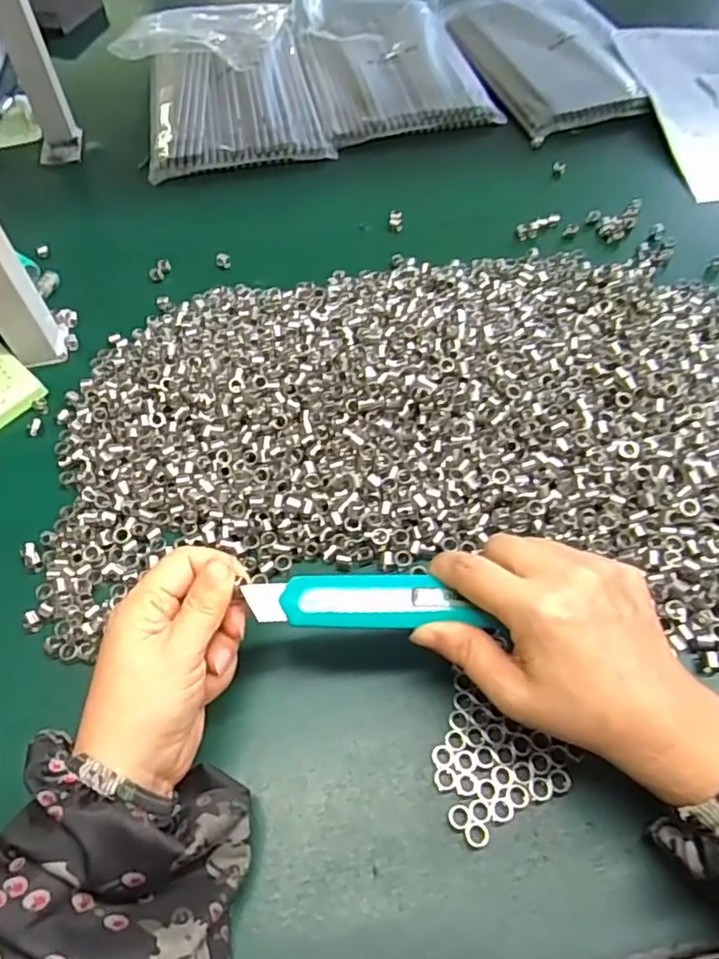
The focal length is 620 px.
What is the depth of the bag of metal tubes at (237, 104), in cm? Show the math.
Edges: (190, 7), (238, 168)
Actual size: about 18.8 cm
Size in pixels = sqrt((238 - 190)^2 + (168 - 7)^2) = 168 px
Distance from the camera = focal length * actual size / size in pixels = 620 * 18.8 / 168 = 69.4 cm
